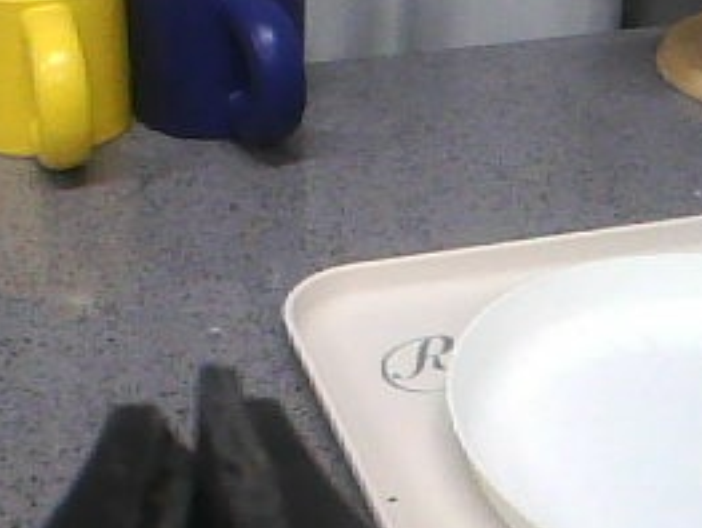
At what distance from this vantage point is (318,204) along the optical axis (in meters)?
0.573

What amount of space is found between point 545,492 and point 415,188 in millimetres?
213

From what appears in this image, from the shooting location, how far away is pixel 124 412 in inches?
4.42

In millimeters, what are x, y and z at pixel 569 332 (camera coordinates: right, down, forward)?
(75, 23, 473)

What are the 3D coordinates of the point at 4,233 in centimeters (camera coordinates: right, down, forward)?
(-14.8, -1.3, 54.8)

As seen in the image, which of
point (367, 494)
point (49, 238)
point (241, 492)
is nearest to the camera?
point (241, 492)

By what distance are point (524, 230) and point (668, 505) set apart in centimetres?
17.7

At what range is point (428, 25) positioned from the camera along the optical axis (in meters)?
0.748

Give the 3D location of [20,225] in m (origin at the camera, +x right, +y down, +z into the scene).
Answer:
(-0.142, -0.016, 0.553)

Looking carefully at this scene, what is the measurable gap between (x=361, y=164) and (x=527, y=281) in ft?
0.417

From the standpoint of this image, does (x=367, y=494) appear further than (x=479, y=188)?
No

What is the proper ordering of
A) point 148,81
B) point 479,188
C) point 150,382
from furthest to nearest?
1. point 148,81
2. point 479,188
3. point 150,382

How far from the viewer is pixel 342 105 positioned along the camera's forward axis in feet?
2.206

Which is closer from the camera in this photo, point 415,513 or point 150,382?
point 415,513

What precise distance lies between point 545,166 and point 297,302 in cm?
17.6

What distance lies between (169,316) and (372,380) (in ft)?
0.280

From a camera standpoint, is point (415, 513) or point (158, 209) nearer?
point (415, 513)

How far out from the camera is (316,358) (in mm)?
464

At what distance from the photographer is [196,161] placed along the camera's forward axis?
24.02 inches

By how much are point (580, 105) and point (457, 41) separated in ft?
0.353

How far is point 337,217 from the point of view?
0.563m

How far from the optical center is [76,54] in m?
0.565

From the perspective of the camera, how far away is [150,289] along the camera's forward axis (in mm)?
508
